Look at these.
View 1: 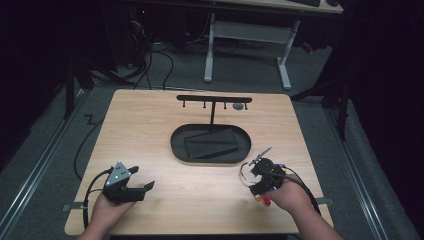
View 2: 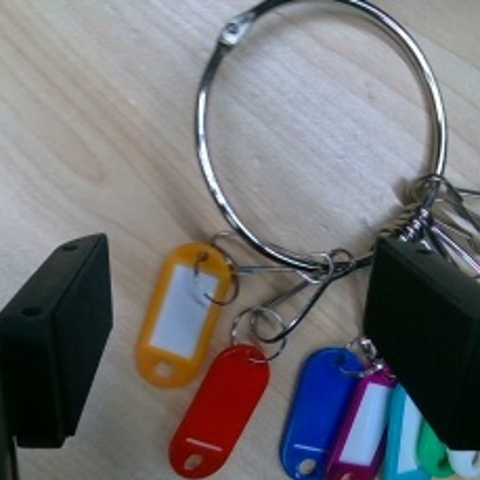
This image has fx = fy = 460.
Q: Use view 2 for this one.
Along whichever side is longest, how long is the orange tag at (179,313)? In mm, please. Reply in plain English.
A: Physically, the orange tag at (179,313) is about 48 millimetres in length.
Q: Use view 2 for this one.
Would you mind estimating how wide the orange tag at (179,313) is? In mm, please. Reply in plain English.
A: The real-world width of the orange tag at (179,313) is close to 22 millimetres.
